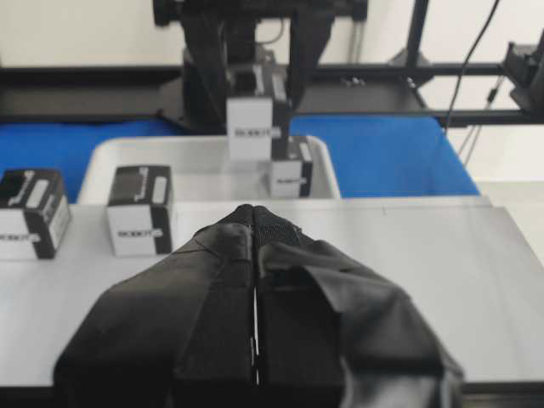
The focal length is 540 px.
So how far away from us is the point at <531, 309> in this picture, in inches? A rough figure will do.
17

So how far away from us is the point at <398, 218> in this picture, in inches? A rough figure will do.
20

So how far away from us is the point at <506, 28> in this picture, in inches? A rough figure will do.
66

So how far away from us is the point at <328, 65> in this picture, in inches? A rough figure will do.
36

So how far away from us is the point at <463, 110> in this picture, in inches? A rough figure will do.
32

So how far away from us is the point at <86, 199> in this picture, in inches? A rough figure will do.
23

